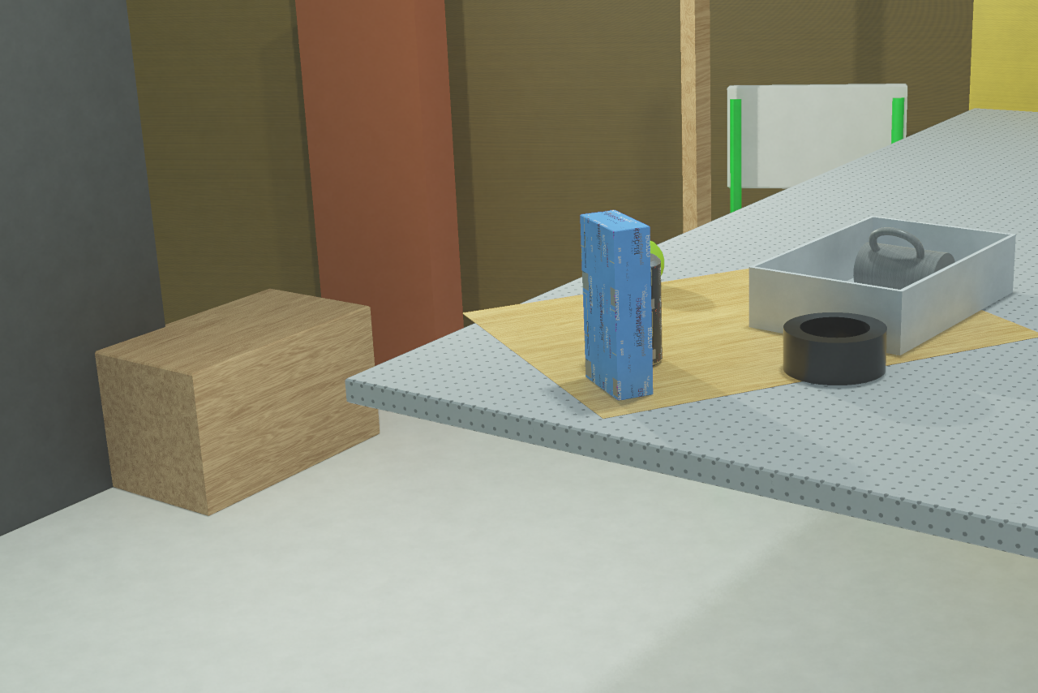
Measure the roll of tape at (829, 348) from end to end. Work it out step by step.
True size ≈ 10.8 cm
Endpoints: (783, 348), (885, 348)
Size in the image = 885 - 783 = 102 px
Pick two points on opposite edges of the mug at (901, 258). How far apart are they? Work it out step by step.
True size ≈ 11.1 cm
Endpoints: (858, 252), (946, 266)
Size in the image = √((946 - 858)² + (266 - 252)²) = 89 px
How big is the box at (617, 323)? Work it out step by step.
True size ≈ 20.1 cm
Endpoints: (614, 210), (620, 399)
Size in the image = √((620 - 614)² + (399 - 210)²) = 189 px
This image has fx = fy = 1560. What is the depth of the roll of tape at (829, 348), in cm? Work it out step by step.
Depth = focal length · true size / size in the image = 1560 · 10.8 / 102 = 165.2 cm
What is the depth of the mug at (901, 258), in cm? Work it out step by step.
Depth = focal length · true size / size in the image = 1560 · 11.1 / 89 = 194.6 cm
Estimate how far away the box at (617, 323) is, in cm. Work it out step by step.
Depth = focal length · true size / size in the image = 1560 · 20.1 / 189 = 165.9 cm
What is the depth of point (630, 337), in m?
1.64
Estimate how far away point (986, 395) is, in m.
1.62
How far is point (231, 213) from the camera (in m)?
4.77
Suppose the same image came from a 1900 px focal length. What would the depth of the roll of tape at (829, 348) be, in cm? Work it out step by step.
Depth = focal length · true size / size in the image = 1900 · 10.8 / 102 = 201.2 cm
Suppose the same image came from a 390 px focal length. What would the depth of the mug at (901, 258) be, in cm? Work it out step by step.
Depth = focal length · true size / size in the image = 390 · 11.1 / 89 = 48.6 cm
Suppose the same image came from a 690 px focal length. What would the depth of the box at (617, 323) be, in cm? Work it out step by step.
Depth = focal length · true size / size in the image = 690 · 20.1 / 189 = 73.4 cm
